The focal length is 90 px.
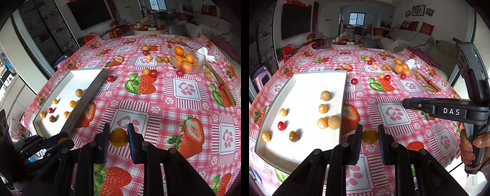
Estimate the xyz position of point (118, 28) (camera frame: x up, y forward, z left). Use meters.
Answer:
(2.632, 2.481, -0.009)

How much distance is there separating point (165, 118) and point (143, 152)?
0.381 feet

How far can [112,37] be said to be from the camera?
2526 mm

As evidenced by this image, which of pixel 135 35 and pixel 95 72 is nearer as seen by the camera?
pixel 95 72

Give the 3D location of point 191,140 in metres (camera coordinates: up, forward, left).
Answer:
(-0.068, 0.119, -0.134)

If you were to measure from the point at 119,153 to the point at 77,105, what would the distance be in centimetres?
14.5

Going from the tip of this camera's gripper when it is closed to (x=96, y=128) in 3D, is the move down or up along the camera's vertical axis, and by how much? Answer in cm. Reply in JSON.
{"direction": "down", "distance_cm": 2.0}

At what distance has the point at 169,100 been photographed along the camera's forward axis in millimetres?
182

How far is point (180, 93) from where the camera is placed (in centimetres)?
18.2

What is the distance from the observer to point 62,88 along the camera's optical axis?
35.2 cm

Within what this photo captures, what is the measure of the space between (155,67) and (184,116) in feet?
0.569

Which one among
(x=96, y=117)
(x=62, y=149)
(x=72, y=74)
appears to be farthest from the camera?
(x=72, y=74)

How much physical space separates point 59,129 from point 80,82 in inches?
7.32

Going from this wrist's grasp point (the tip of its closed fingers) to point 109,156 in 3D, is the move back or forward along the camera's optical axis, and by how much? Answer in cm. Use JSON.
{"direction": "forward", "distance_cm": 2.4}

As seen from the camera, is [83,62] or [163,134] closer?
[163,134]

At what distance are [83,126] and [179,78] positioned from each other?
0.924ft

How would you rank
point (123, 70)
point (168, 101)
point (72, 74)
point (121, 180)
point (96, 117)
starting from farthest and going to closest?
point (72, 74)
point (123, 70)
point (96, 117)
point (168, 101)
point (121, 180)

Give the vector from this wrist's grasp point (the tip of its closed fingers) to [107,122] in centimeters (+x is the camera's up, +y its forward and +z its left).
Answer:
(-0.5, 7.0, 2.4)

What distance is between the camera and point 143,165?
12.8 centimetres

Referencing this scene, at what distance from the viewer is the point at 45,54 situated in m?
1.129

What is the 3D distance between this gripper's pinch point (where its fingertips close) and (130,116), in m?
0.067

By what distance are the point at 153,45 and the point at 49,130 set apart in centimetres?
54.6

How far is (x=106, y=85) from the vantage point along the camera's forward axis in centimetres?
27.3

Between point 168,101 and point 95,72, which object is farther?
point 95,72

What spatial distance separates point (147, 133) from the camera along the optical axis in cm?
15.9

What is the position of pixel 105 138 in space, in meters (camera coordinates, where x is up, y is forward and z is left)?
(-0.036, 0.089, 0.013)

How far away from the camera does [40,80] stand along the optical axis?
37.10 inches
